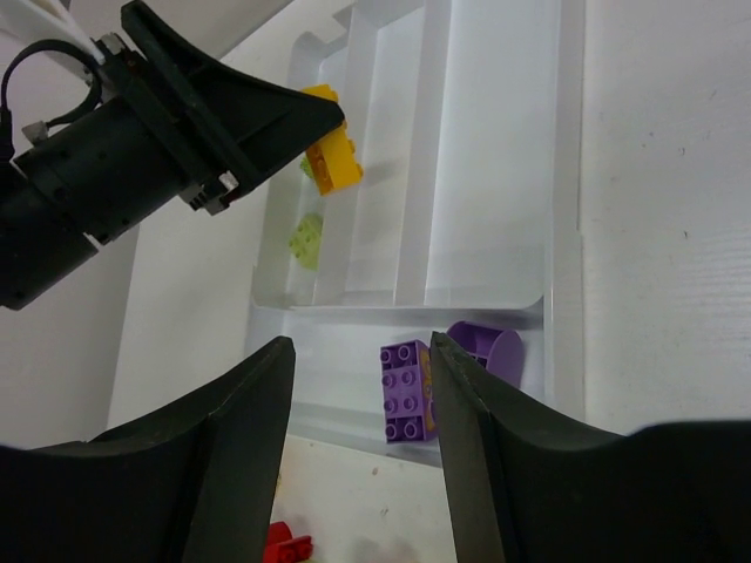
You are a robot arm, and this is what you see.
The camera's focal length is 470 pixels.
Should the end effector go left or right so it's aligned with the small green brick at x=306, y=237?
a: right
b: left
b: left
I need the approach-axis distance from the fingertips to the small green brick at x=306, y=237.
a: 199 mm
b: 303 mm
a: 199 mm
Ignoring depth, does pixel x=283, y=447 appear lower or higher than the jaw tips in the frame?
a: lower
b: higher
a: lower
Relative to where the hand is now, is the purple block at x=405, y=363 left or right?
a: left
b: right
b: right
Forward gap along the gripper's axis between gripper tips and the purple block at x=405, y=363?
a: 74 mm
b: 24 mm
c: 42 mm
a: 74 mm
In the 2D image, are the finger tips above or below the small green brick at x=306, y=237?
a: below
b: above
a: below
